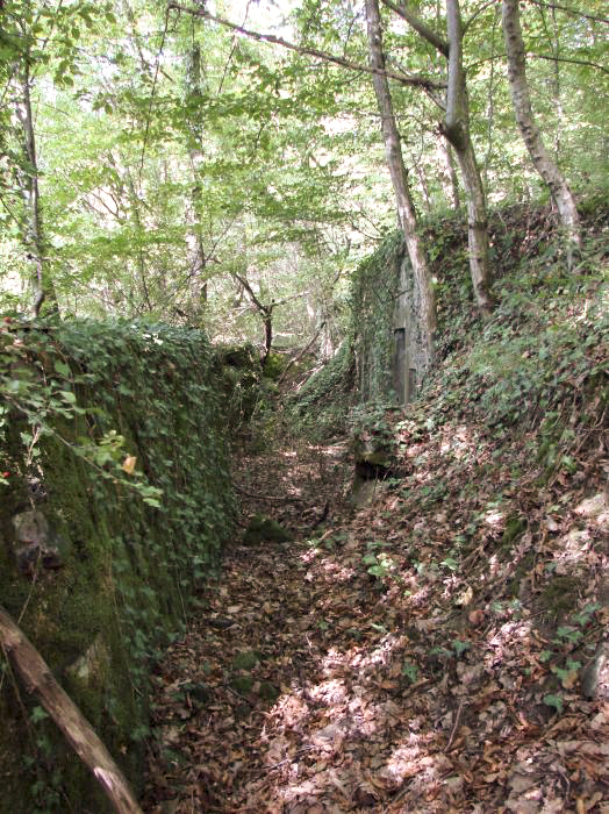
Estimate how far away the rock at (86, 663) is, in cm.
335.0
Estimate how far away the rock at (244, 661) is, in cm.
493.8
